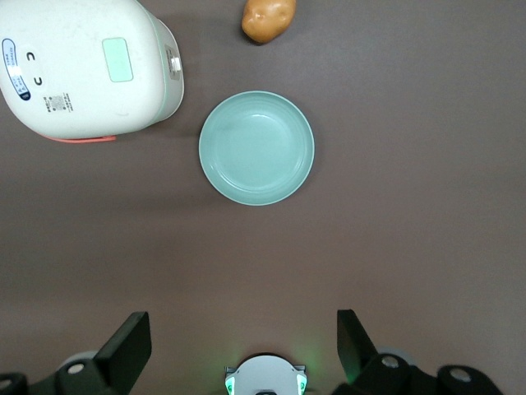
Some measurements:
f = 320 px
**Question:** Where in the image do you see the small latch-like button, and how far from the camera (in cm)?
**Answer:** (173, 64), 43.1 cm

